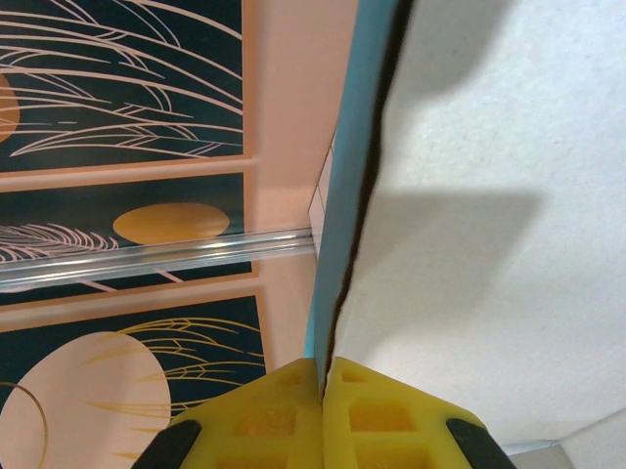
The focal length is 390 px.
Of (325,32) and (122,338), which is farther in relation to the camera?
(122,338)

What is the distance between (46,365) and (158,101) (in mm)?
516

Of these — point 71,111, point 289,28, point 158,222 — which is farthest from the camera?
point 158,222

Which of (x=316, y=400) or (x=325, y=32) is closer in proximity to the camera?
(x=316, y=400)

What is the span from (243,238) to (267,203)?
0.125 metres

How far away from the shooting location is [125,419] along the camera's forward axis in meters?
0.618

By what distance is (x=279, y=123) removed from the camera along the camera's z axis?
441mm

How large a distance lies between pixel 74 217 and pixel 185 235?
17.7 centimetres

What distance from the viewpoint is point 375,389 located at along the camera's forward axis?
73mm

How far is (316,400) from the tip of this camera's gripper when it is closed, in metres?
0.023

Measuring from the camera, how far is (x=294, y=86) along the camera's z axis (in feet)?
1.275

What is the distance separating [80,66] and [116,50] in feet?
0.121

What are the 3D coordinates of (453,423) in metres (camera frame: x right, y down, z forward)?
(0.022, 0.030, 0.061)

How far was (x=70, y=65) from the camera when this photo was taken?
0.319 metres

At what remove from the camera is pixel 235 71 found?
0.358 meters

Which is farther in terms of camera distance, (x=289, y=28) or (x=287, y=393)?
(x=289, y=28)

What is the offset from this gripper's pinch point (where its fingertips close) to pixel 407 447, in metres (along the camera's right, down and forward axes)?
(0.012, -0.003, -0.036)

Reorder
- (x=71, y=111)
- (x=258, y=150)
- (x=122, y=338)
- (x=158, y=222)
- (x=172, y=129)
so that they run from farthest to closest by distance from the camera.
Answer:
1. (x=122, y=338)
2. (x=158, y=222)
3. (x=258, y=150)
4. (x=172, y=129)
5. (x=71, y=111)

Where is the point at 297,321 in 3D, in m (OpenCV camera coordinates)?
(-0.027, 0.152, 0.707)

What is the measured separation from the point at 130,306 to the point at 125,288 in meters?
0.034

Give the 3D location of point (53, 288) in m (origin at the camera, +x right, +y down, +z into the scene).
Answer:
(-0.454, 0.088, 0.670)

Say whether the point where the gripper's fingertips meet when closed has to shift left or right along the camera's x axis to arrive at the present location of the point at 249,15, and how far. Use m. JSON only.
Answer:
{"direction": "left", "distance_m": 0.052}

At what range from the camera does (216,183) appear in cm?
53.5

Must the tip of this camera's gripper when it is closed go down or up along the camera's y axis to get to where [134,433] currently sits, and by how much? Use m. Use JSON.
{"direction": "down", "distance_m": 0.278}

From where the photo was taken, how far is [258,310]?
71.1cm

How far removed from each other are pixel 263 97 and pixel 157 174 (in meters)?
0.184

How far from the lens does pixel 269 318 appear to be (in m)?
0.708
